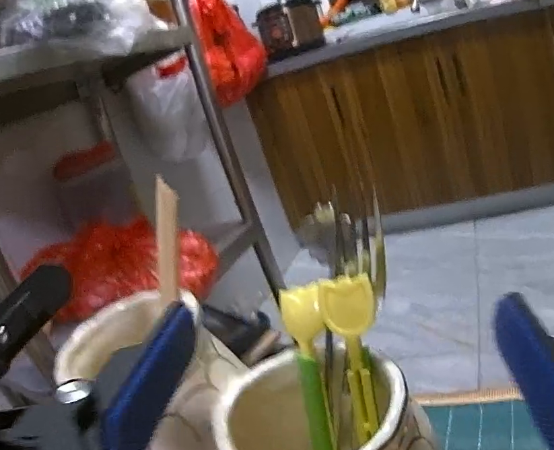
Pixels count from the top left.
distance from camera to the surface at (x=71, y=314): 0.56 meters
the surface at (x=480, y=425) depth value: 0.20 meters
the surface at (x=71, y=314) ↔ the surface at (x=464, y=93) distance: 1.35 meters
